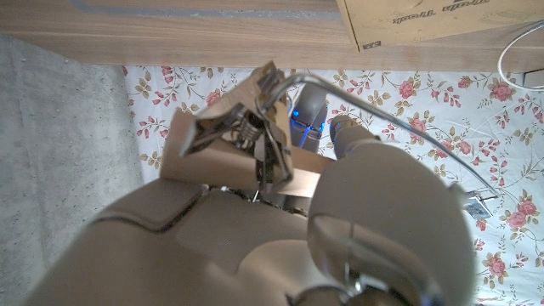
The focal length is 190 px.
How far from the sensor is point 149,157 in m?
0.598

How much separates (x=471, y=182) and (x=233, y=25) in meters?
0.812

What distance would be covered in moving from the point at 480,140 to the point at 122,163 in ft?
3.866

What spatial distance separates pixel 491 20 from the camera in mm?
189

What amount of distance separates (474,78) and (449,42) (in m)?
0.331

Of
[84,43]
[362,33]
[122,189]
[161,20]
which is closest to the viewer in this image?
[362,33]

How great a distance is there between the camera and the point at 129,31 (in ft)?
1.137

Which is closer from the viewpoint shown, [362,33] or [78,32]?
[362,33]

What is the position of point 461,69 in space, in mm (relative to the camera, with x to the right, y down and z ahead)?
(550, -247, 559)

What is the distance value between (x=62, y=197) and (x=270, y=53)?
0.594 meters

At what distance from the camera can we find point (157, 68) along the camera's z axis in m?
0.556

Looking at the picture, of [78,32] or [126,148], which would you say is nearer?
[78,32]

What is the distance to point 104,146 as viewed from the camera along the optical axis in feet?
1.883

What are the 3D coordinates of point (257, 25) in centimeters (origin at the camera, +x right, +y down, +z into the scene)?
(-3.2, -21.3, 32.3)

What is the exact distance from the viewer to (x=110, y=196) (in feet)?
1.952

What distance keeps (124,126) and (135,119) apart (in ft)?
0.408

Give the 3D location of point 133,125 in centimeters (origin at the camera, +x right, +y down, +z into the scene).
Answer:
(-43.4, -9.6, 57.8)

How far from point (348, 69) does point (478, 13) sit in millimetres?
401

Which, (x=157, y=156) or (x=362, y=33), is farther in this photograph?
(x=157, y=156)

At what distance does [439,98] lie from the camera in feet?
1.923

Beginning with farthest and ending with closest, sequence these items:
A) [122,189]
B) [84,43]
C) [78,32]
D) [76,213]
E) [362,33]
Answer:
1. [122,189]
2. [76,213]
3. [84,43]
4. [78,32]
5. [362,33]

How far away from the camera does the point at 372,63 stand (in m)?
0.509

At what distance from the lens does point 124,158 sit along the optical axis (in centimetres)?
65.5
